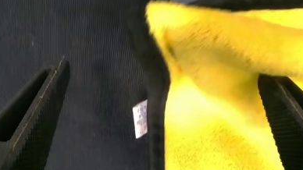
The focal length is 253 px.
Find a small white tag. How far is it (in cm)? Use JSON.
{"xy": [140, 119], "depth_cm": 17.1}
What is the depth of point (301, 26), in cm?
12.8
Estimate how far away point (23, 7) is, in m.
0.151
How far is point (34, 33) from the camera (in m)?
0.156
